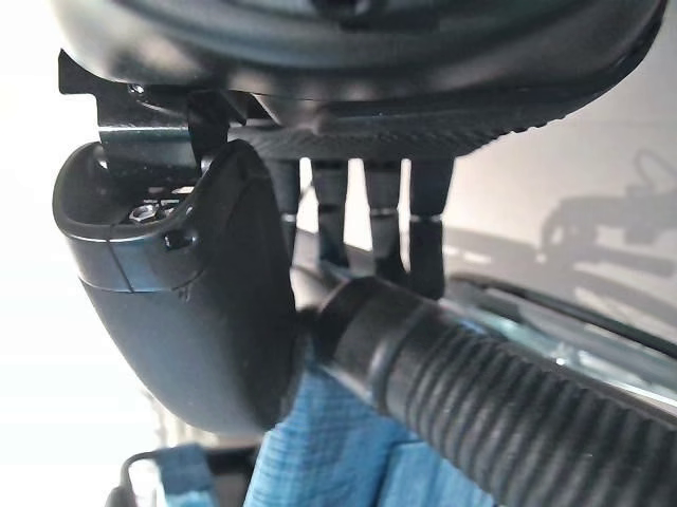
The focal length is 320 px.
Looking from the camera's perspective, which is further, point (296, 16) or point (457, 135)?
point (457, 135)

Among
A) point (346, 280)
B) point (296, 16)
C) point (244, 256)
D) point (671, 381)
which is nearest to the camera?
point (296, 16)

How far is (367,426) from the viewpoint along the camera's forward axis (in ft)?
0.42

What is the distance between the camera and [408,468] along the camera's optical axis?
0.457ft

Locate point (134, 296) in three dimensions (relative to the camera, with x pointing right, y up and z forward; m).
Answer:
(-0.036, -0.006, 0.057)

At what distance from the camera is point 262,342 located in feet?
0.24

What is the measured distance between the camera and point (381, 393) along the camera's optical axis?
71 millimetres

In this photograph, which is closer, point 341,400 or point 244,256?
point 244,256

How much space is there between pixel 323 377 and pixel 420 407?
0.117 ft

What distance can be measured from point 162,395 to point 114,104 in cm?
6.0

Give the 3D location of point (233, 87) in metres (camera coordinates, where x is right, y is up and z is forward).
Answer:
(-0.018, 0.030, 0.054)

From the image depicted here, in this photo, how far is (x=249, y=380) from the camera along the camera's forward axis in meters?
0.07

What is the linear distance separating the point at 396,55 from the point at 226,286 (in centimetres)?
4.9

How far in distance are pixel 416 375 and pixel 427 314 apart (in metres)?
0.01

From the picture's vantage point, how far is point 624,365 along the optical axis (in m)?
0.17

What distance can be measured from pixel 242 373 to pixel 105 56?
62 mm

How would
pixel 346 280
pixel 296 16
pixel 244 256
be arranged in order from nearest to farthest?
pixel 296 16 → pixel 244 256 → pixel 346 280

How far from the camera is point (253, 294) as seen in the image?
2.64 inches

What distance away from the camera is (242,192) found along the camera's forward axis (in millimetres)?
62

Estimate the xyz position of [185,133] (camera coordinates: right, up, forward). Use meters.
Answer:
(-0.026, 0.023, 0.055)

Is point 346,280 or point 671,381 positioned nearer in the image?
point 346,280

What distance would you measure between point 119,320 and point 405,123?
0.07 metres

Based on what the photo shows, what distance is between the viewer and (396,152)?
0.277 ft
